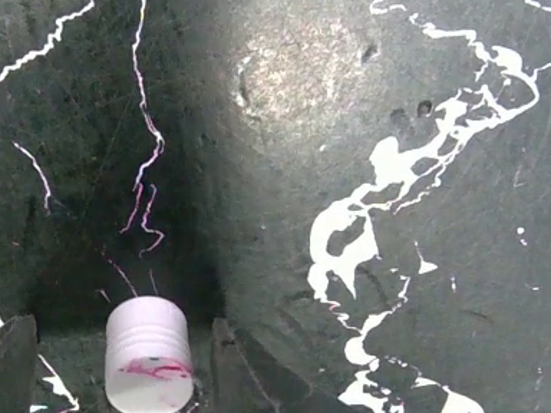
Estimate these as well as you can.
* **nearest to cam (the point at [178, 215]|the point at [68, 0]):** the point at [68, 0]
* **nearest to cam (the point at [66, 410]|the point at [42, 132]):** the point at [42, 132]
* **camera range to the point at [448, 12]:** 13.0cm
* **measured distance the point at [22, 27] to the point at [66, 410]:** 10.0cm
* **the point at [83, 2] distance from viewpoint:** 11.2cm
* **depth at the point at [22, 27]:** 11.1cm
